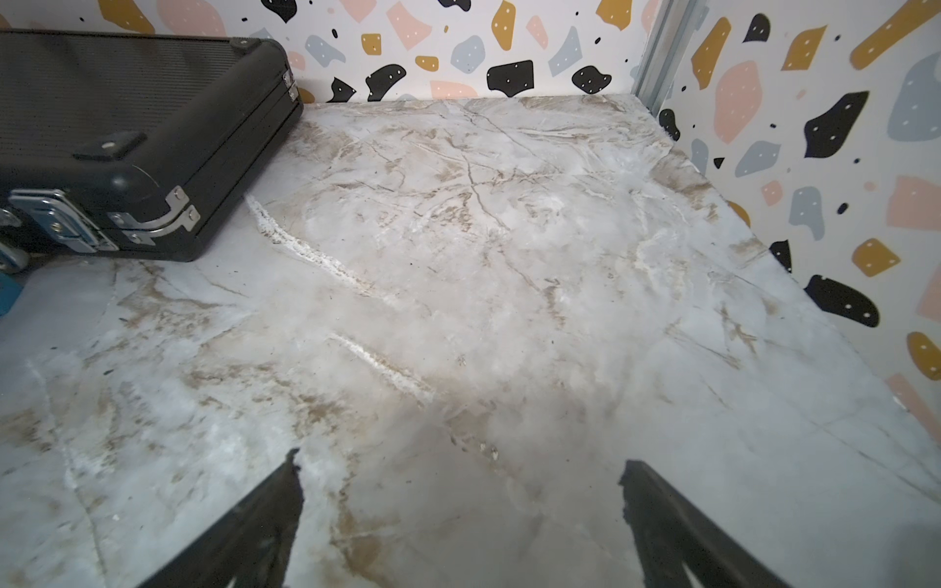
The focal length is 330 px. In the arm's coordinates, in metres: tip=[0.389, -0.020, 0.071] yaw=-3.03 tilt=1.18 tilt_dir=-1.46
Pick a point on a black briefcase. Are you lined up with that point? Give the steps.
Black briefcase: at (145, 125)
Spot straight below the gripper: (463, 515)
Error right in the image: about -0.197 m
Error up in the image: about 0.176 m
Image right, in the arm's axes = (cos(yaw), sin(yaw)) = (cos(-3.03), sin(-3.03)) = (-0.994, -0.111)
Image up, in the arm's axes = (-sin(yaw), cos(yaw)) = (0.111, -0.994)
Move = error right * image right + error up * image up = -0.197 * (-0.994, -0.111) + 0.176 * (0.111, -0.994) = (0.215, -0.153) m
Goal = tip + move = (0.389, -0.020) + (0.215, -0.153) = (0.604, -0.173) m
Distance to move = sqrt(0.215^2 + (-0.153)^2) = 0.264 m
Lined up (within 0.02 m)? 0.264 >= 0.02, so no
